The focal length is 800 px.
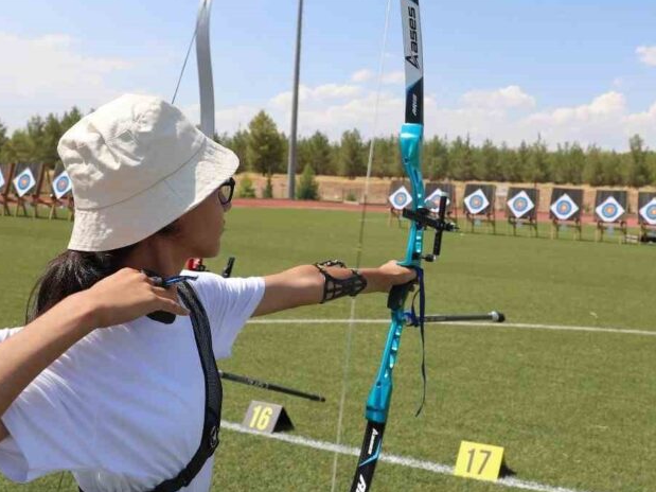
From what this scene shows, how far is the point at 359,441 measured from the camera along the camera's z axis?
4.17 m

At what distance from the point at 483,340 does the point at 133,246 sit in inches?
229

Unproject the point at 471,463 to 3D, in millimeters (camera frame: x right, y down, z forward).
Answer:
(667, 1017, 3693)

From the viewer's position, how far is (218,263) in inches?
451

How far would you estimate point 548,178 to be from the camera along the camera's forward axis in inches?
2512

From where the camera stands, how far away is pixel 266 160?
2154 inches

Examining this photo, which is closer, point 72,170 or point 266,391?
point 72,170

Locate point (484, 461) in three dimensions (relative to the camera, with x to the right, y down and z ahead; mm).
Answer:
(731, 1007, 3685)

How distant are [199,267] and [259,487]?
1.00 meters

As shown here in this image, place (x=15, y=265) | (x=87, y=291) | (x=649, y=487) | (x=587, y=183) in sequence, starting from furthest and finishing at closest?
(x=587, y=183)
(x=15, y=265)
(x=649, y=487)
(x=87, y=291)

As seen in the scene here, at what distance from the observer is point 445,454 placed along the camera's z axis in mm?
3920

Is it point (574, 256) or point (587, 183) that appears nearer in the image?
point (574, 256)

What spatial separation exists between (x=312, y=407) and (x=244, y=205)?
33.1 meters

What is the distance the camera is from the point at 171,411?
1.20 m

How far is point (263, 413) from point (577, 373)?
2.50m

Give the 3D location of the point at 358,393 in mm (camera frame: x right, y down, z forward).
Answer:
(200, 943, 5134)

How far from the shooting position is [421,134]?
2.22 metres

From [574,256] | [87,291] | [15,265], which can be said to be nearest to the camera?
[87,291]

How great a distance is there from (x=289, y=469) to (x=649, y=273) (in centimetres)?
1093

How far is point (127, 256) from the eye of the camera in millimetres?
1279

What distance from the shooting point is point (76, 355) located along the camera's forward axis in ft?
3.83

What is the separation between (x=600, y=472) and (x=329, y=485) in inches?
50.8

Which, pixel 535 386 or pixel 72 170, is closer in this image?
pixel 72 170
